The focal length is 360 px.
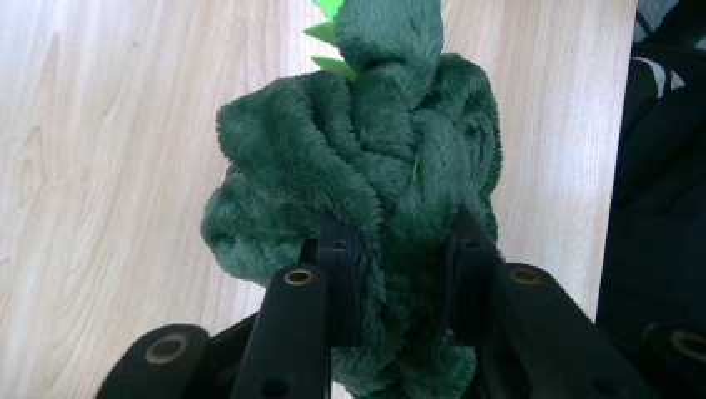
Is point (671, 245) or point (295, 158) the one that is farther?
point (671, 245)

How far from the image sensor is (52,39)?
10.56 inches

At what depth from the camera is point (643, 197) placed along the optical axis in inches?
10.26

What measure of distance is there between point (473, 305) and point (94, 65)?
31.2cm

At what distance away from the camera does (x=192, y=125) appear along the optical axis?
258 millimetres

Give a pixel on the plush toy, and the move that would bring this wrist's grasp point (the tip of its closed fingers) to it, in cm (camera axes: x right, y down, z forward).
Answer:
(358, 167), offset (-0.8, -1.5, -3.2)

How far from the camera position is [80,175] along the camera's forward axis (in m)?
0.261

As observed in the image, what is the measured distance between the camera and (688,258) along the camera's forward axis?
0.755ft

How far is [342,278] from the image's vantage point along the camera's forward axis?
0.076 metres

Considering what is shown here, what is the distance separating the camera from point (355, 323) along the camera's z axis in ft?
0.252

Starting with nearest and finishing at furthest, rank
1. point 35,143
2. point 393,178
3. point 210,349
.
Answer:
point 210,349, point 393,178, point 35,143

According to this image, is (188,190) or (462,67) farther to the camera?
(188,190)

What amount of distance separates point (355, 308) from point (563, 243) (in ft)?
0.698

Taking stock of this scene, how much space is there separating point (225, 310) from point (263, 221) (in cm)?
18.0

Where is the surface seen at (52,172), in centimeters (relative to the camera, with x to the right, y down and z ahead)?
(-22.1, -2.0, 26.3)

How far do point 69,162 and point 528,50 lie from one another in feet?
1.105

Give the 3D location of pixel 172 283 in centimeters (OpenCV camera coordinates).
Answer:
(-12.7, 5.9, 25.3)

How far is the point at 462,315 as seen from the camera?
78 millimetres
